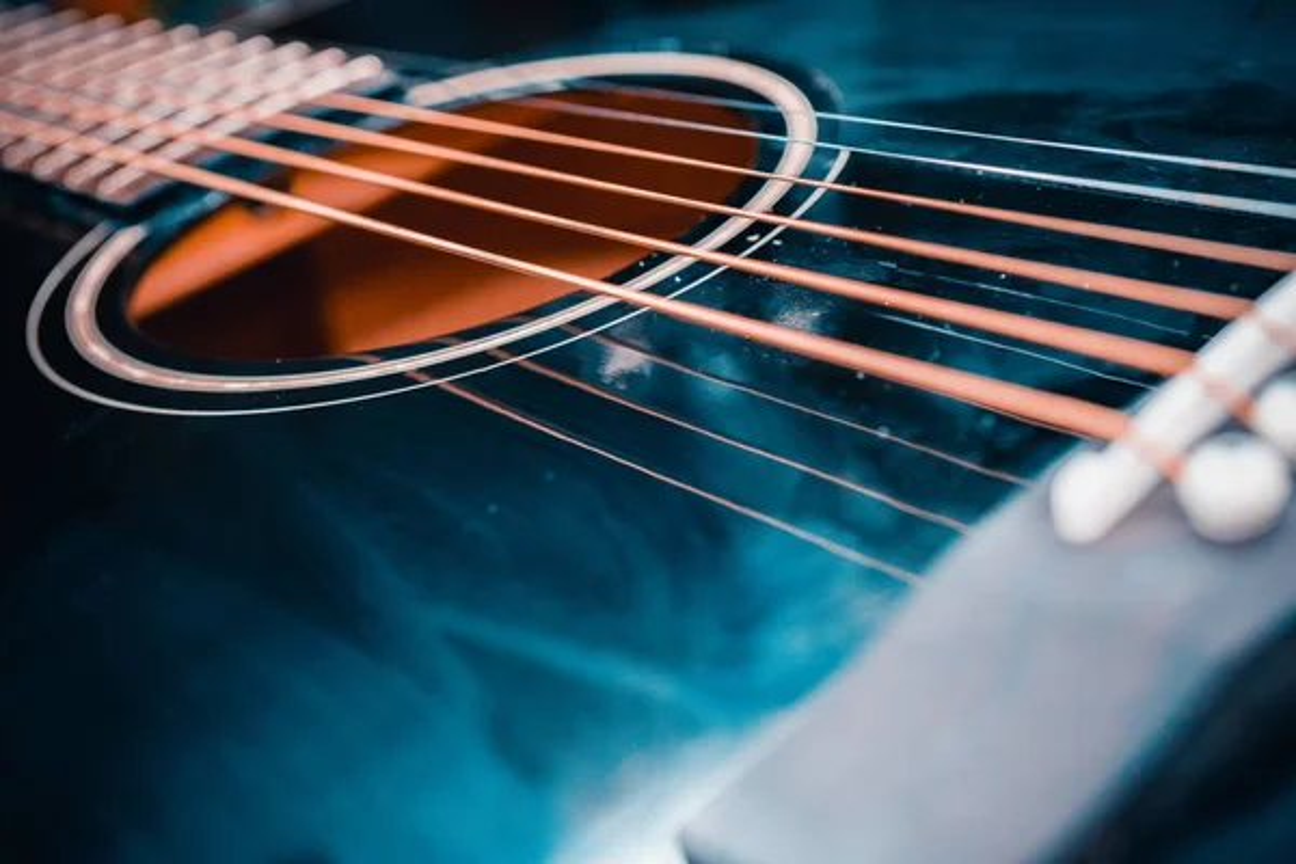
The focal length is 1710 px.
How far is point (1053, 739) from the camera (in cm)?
11.9
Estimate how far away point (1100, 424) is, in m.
0.147
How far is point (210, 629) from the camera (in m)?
0.153
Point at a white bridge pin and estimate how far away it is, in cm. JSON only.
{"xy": [1234, 487], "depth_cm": 12.1}
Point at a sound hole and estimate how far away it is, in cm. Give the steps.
Location: (409, 284)
Edges: (132, 322), (750, 145)
Size in the image = sqrt((750 - 132)**2 + (322 - 145)**2) = 643 px
Actual size ~ 9.8 cm
Depth = focal length * actual size / size in the image = 1710 * 9.8 / 643 = 26.1 cm
